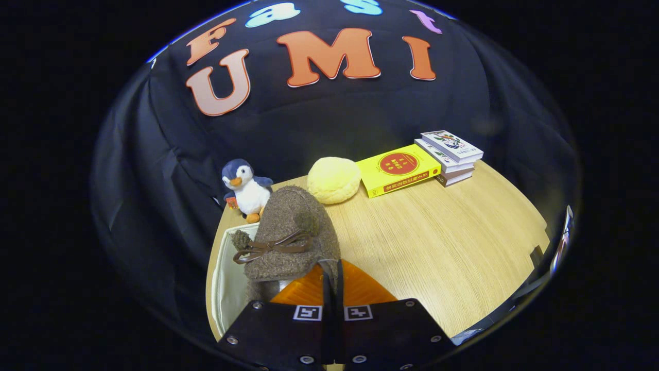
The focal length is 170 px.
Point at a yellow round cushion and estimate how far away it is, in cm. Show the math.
Pixel: (335, 174)
Endpoints: (307, 180), (360, 180)
Size in the image = 360 - 307 = 53 px
Actual size ≈ 15.7 cm
Distance = focal length × actual size / size in the image = 170 × 15.7 / 53 = 50.4 cm
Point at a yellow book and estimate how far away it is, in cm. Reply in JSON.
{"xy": [403, 166], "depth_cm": 52.7}
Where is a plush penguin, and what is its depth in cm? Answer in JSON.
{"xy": [250, 187], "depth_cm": 47.9}
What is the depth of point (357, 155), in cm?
74.9
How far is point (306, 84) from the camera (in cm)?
50.5
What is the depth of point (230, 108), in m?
0.519
